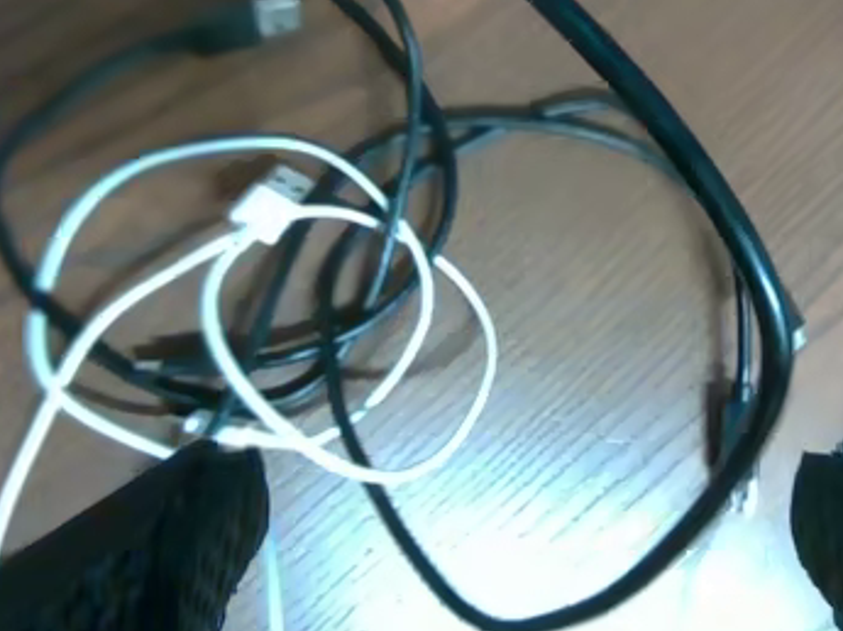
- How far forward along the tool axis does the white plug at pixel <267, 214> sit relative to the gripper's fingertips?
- Roughly 0.135 m
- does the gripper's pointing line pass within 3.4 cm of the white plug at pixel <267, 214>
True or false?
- False
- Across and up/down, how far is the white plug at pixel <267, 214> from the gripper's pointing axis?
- Left by 0.077 m, down by 0.031 m
